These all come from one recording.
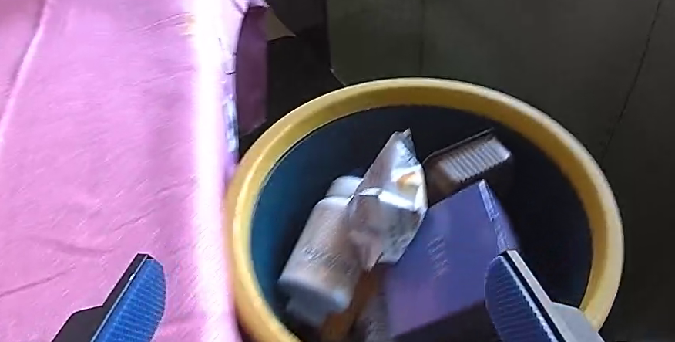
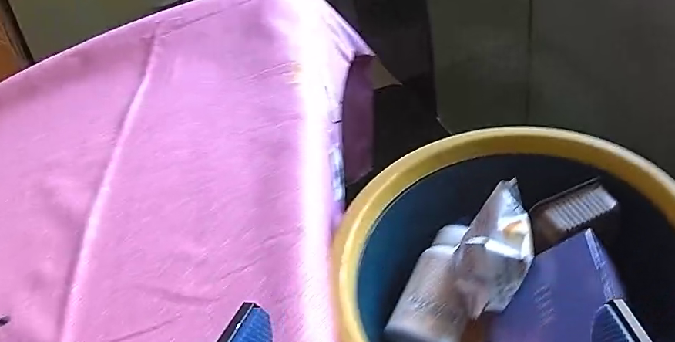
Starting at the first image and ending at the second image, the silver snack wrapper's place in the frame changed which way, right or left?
right

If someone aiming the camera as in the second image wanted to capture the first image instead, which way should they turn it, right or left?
right

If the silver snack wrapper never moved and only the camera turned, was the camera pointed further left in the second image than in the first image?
yes

